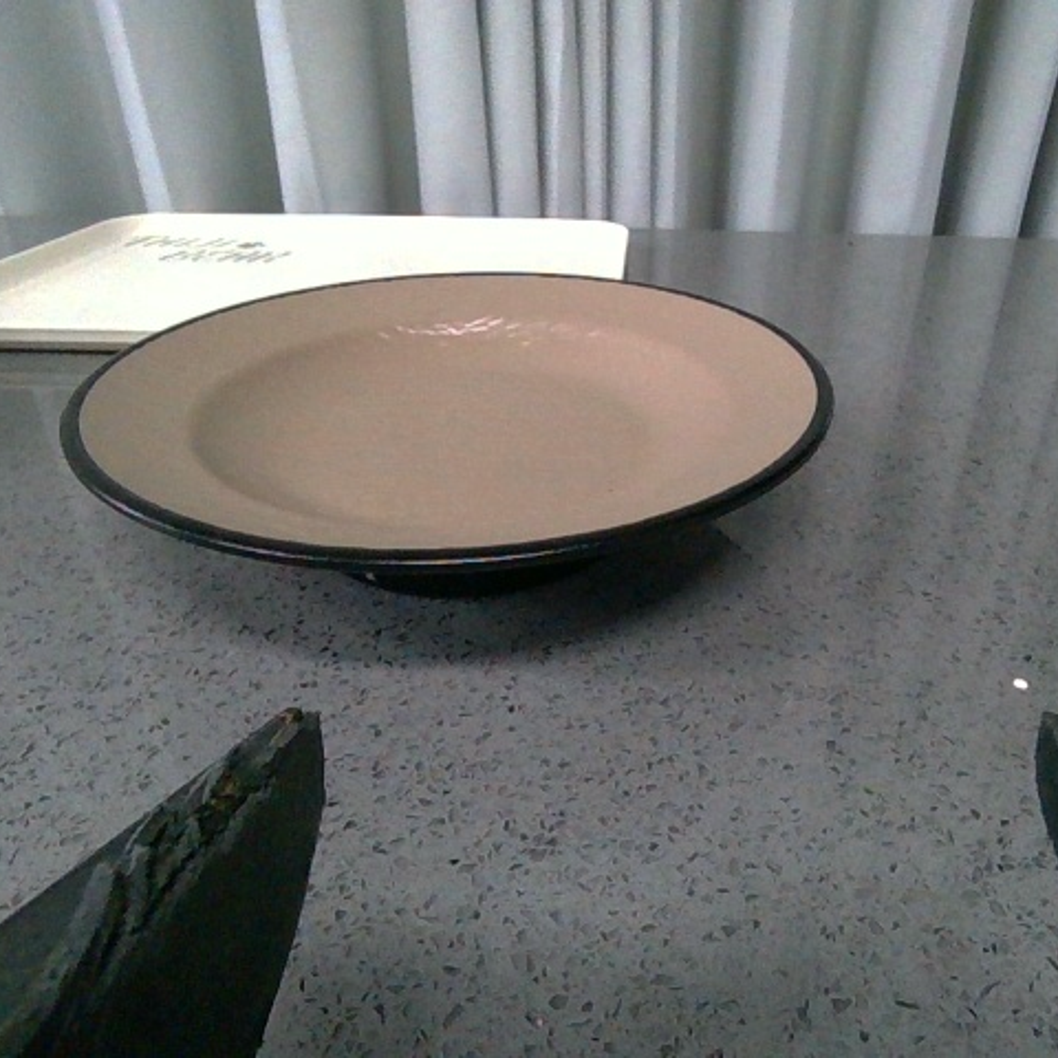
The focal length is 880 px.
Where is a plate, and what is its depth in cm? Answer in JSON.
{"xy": [444, 428], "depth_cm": 30.8}
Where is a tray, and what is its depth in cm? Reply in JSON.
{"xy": [120, 281], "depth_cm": 53.5}
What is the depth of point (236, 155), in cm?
70.7
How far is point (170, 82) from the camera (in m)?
0.662
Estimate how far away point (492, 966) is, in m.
0.152
